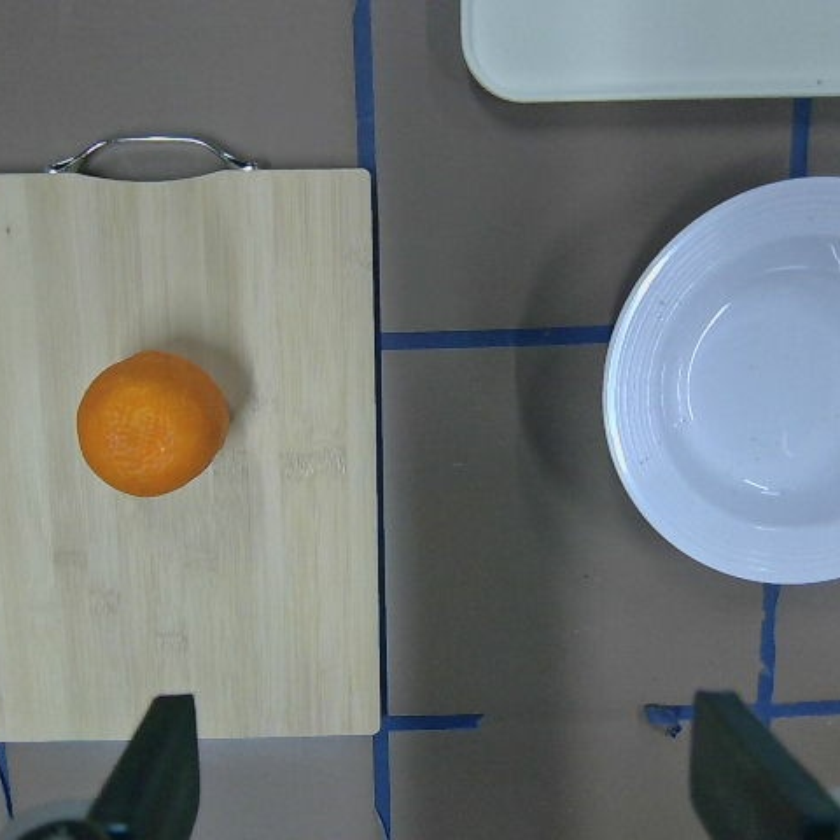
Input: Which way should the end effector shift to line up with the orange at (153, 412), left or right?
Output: Left, no doubt.
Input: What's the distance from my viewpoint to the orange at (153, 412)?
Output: 15.6in from the camera.
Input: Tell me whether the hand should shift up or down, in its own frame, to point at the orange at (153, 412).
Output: Go up.
